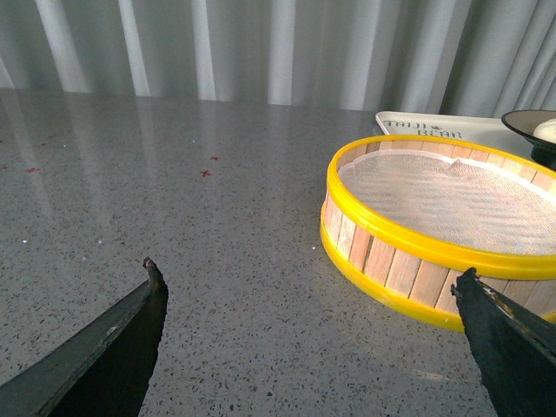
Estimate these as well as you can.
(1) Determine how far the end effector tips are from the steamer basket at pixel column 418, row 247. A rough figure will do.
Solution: 6 in
